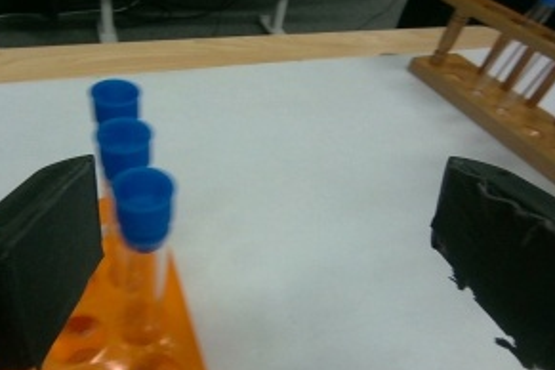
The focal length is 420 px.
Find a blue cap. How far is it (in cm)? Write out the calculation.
Pixel: (143, 184)
Edges: (143, 168), (143, 250)
Apparent size = 250 − 168 = 82 px
Actual size ≈ 2.2 cm
Depth = focal length × actual size / apparent size = 420 × 2.2 / 82 = 11.3 cm
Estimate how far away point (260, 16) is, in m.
2.007
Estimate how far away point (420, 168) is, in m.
0.320
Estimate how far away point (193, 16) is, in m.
1.960
